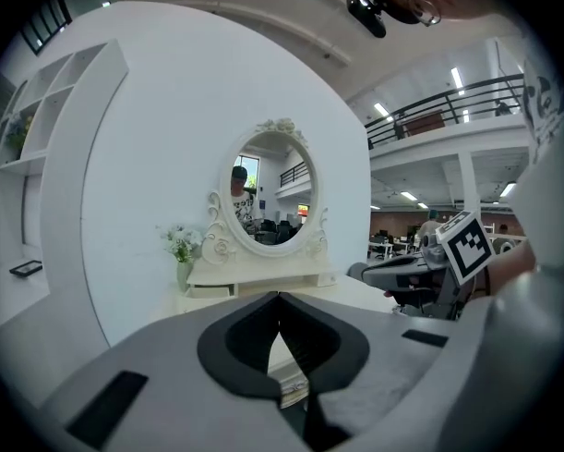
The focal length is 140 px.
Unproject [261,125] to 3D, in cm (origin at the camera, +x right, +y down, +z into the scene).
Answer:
(-9.6, -48.6, 58.2)

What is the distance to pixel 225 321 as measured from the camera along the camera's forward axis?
6.3 centimetres

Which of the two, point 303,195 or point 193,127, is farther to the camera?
point 303,195

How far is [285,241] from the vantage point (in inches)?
28.78

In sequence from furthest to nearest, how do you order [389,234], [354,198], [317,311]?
[389,234], [354,198], [317,311]

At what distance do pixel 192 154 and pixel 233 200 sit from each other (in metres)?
0.280

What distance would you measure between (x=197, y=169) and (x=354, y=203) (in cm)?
100.2

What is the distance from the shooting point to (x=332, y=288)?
25.68 inches

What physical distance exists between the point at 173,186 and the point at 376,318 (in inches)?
27.95

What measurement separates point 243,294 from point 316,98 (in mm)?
1290

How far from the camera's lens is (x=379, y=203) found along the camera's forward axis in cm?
446.2

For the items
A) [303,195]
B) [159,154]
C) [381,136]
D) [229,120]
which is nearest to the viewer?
[159,154]

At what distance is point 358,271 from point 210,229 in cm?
99.9

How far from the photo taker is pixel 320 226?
76.9 centimetres

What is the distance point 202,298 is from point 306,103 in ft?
3.979

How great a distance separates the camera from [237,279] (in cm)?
47.6

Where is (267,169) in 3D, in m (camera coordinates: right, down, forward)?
(-0.074, -0.287, 0.677)

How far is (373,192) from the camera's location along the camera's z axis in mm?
4052

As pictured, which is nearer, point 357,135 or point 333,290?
point 333,290

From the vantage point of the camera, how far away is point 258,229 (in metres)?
0.662

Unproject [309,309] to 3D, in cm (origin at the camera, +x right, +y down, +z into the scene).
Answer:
(1.7, 5.1, 7.8)

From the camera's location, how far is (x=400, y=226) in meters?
4.575
